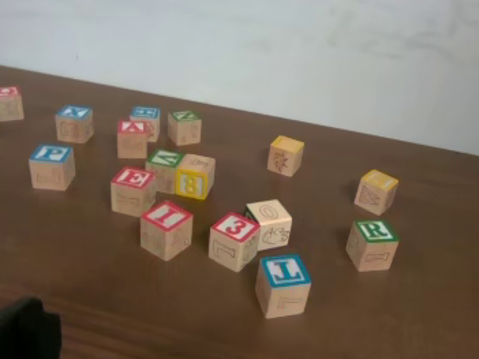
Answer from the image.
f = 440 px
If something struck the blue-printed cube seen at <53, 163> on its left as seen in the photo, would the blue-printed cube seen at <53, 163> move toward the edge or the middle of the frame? The middle.
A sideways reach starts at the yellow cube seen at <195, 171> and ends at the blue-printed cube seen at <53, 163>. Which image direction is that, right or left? Left.
